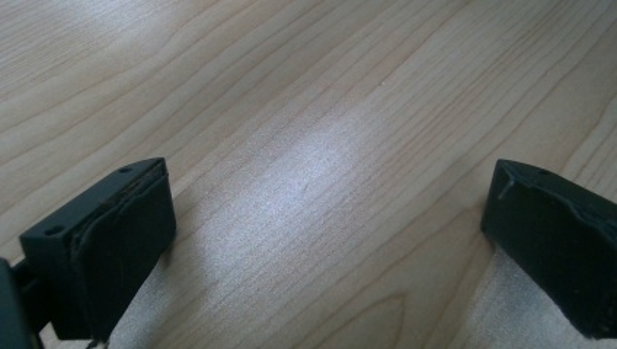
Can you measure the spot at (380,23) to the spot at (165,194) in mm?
107 mm.
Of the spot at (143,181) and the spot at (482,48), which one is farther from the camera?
The spot at (482,48).
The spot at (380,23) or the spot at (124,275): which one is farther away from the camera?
The spot at (380,23).
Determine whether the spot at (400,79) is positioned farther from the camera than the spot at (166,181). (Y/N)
Y.
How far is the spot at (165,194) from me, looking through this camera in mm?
79 mm.
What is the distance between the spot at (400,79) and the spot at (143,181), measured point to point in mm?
94 mm.
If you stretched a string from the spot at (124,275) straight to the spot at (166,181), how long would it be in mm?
24 mm.
